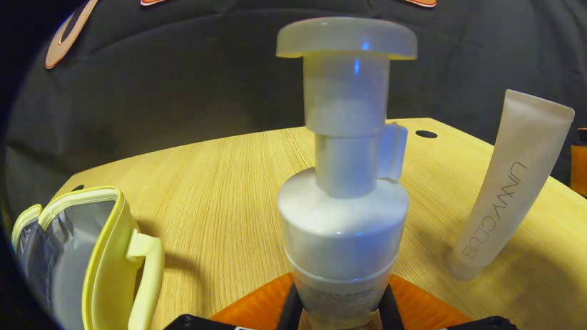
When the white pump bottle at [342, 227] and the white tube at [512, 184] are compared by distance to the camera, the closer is the white pump bottle.
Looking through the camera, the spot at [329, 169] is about 2.9 inches away.
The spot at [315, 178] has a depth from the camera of 3.3 inches.
